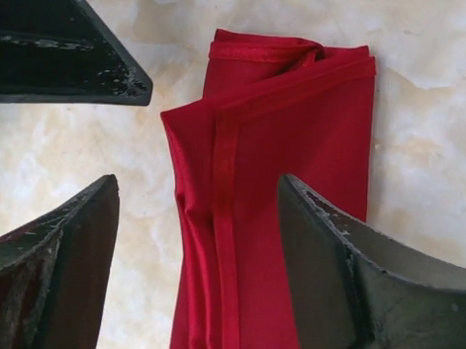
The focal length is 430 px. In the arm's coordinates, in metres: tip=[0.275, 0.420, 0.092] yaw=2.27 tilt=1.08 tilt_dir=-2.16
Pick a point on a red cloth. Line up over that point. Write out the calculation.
Red cloth: at (277, 122)
Spot straight below the gripper: (243, 185)
Offset right in the picture ≈ 0.015 m
Offset up in the picture ≈ 0.028 m
Picture right, in the arm's axes = (cos(yaw), sin(yaw)) = (cos(2.27), sin(2.27)) = (-0.644, 0.765)
Picture up, in the arm's axes = (-sin(yaw), cos(yaw)) = (-0.765, -0.644)
Move = offset right × picture right + offset up × picture up = 0.015 × (-0.644, 0.765) + 0.028 × (-0.765, -0.644) = (-0.031, -0.007) m
Target = tip + move = (0.275, 0.420) + (-0.031, -0.007) = (0.244, 0.413) m
Length of the move = √((-0.031)² + (-0.007)²) = 0.032 m
Lined up before moving (within 0.02 m)? 0.032 ≥ 0.02, so no
